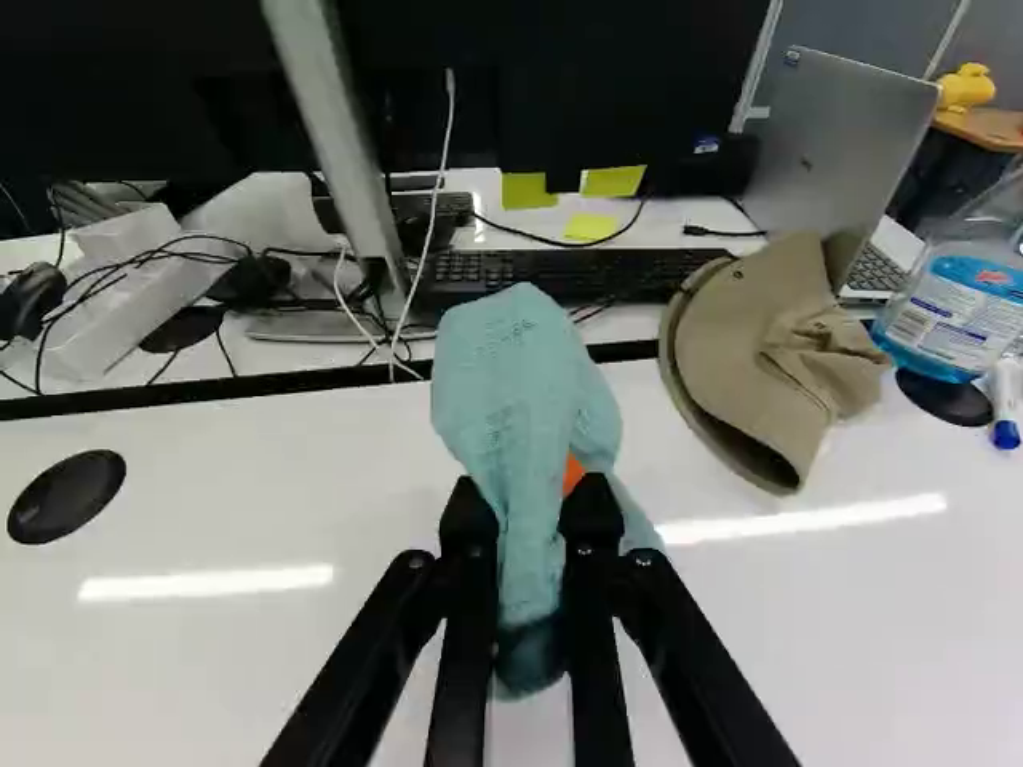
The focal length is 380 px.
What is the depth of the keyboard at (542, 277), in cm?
47.2
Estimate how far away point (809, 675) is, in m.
0.227
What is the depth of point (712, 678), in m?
0.089
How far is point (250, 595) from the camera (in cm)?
25.4
